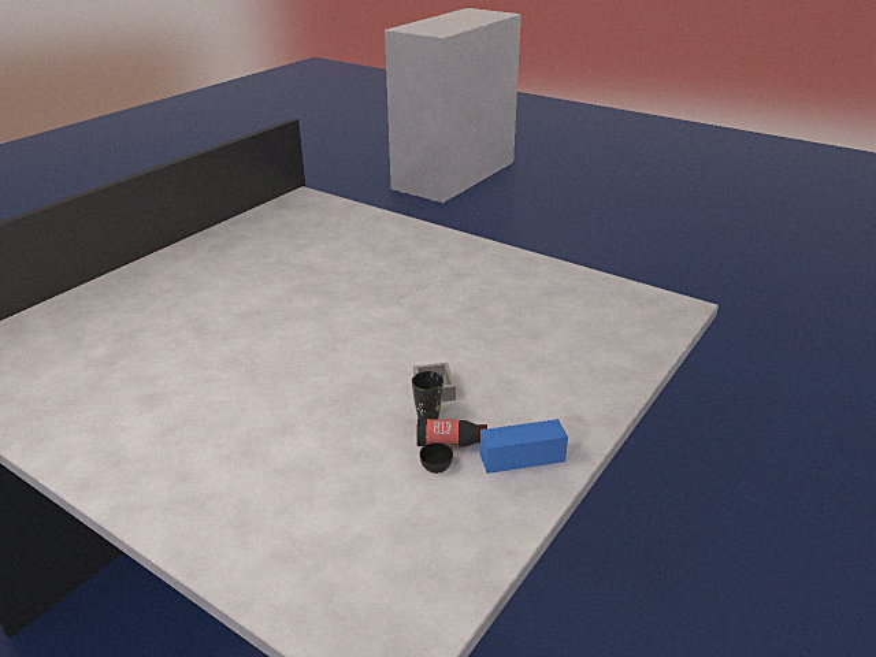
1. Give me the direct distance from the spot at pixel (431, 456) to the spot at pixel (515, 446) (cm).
13.5
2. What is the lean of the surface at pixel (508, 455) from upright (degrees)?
0
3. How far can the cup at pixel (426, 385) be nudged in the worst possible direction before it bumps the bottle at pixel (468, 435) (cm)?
2.0
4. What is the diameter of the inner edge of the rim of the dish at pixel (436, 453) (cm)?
4.9
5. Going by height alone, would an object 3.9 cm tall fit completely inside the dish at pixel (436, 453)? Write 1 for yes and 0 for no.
0
